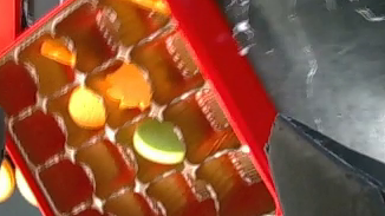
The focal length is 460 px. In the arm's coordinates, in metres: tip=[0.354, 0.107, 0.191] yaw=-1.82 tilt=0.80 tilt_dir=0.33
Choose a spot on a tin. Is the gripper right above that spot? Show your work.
Tin: pixel (222, 49)
Where the gripper would land: (268, 35)
Offset right in the picture ≈ -0.022 m
Offset up in the picture ≈ -0.007 m
Picture right, in the arm's axes = (cos(yaw), sin(yaw)) = (cos(-1.82), sin(-1.82)) = (-0.247, -0.969)
Picture up, in the arm's axes = (-sin(yaw), cos(yaw)) = (0.969, -0.247)
Move = offset right × picture right + offset up × picture up = -0.022 × (-0.247, -0.969) + (-0.007) × (0.969, -0.247) = (-0.001, 0.023) m
Target = tip + move = (0.354, 0.107) + (-0.001, 0.023) = (0.353, 0.130) m
Distance to move = √((-0.001)² + 0.023²) = 0.023 m
Lined up (within 0.02 m)? 0.023 ≥ 0.02, so no
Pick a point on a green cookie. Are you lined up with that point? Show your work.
Green cookie: pixel (160, 140)
Where the gripper would land: (268, 35)
Offset right in the picture ≈ -0.059 m
Offset up in the picture ≈ -0.071 m
Picture right, in the arm's axes = (cos(yaw), sin(yaw)) = (cos(-1.82), sin(-1.82)) = (-0.247, -0.969)
Picture up, in the arm's axes = (-sin(yaw), cos(yaw)) = (0.969, -0.247)
Move = offset right × picture right + offset up × picture up = -0.059 × (-0.247, -0.969) + (-0.071) × (0.969, -0.247) = (-0.054, 0.075) m
Target = tip + move = (0.354, 0.107) + (-0.054, 0.075) = (0.300, 0.182) m
Distance to move = √((-0.054)² + 0.075²) = 0.092 m
Lined up (within 0.02 m)? 0.092 ≥ 0.02, so no
